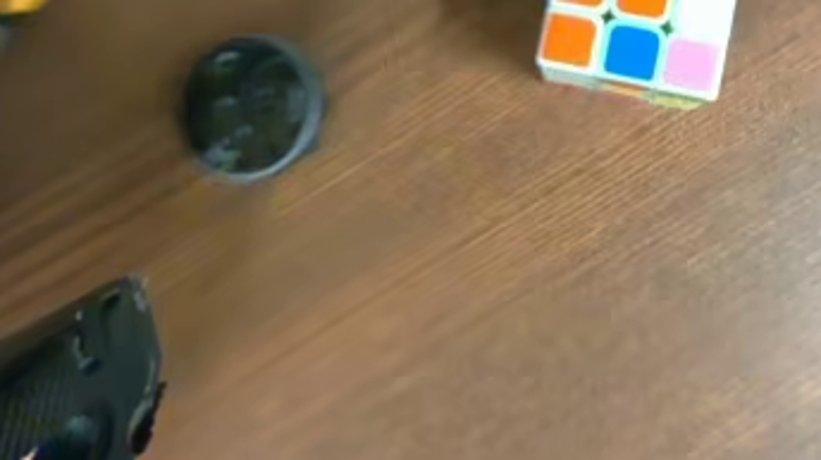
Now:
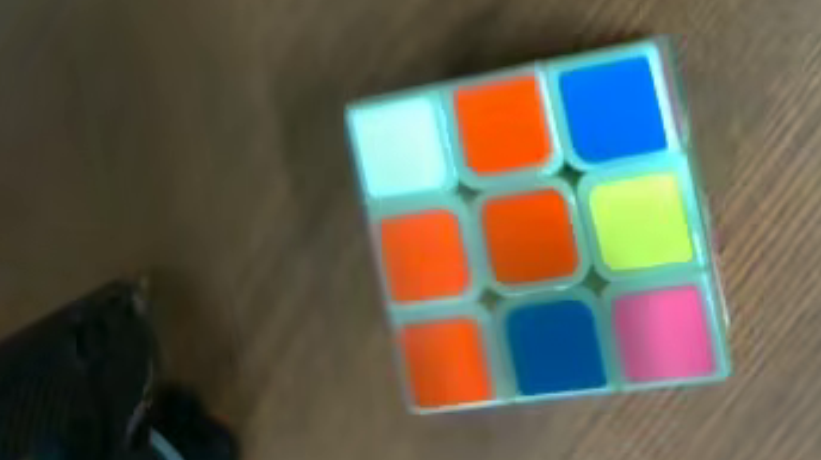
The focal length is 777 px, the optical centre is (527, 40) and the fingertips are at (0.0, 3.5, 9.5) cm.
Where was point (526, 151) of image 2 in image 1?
out of view
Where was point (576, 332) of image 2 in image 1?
[647, 48]
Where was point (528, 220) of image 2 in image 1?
out of view
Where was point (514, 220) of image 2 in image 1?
out of view
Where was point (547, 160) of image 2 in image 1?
out of view
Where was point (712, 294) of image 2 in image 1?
[724, 54]
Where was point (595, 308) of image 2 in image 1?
[662, 40]
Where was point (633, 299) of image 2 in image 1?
[684, 42]
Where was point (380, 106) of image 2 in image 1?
out of view
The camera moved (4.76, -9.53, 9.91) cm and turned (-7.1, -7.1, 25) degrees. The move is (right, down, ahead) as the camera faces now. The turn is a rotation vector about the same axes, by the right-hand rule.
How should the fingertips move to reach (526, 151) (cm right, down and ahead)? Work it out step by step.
In image 1: out of view, so can't triangulate
Estimated depth ≈ 12.8 cm
Right of the camera = (x - centre x) · depth / focal length = (526 - 527) · 12.8 / 777 = 0.0 cm
Down from the camera = (y - centre y) · depth / focal length = (151 - 40) · 12.8 / 777 = 1.8 cm
From the fingertips = (right, down, depth) - fingertips = (0.0, 1.8, 12.8) - (0.0, 3.5, 9.5) = (0.0, -1.7, 3.3) cm
Is that point where the fingertips would close? no
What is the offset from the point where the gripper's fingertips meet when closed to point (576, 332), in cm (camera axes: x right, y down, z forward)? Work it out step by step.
In image 1: (647, 48)
Lens distortion: small
With the camera's turn undone = (647, 48) rotated by (7.1, 7.1, -25) degrees = (717, -122)
Parallax in y = -122 - 332 = -454 px
Pixels from centre = -122 - 40 = -162 px
Depth = (focal length · move down - pixels from centre · move ahead) / parallax = (777 · (-9.53) - (-162) · 9.91) / (-454) = (-7404.81 - (-1605.42)) / (-454) = -5799.39 / (-454) = 12.8 cm
Right of the camera = (x - centre x) · depth / focal length = (576 - 527) · 12.8 / 777 = 0.8 cm
Down from the camera = (y - centre y) · depth / focal length = (332 - 40) · 12.8 / 777 = 4.8 cm
From the fingertips = (right, down, depth) - fingertips = (0.8, 4.8, 12.8) - (0.0, 3.5, 9.5) = (0.8, 1.3, 3.3) cm
Is that point where the fingertips would close? no
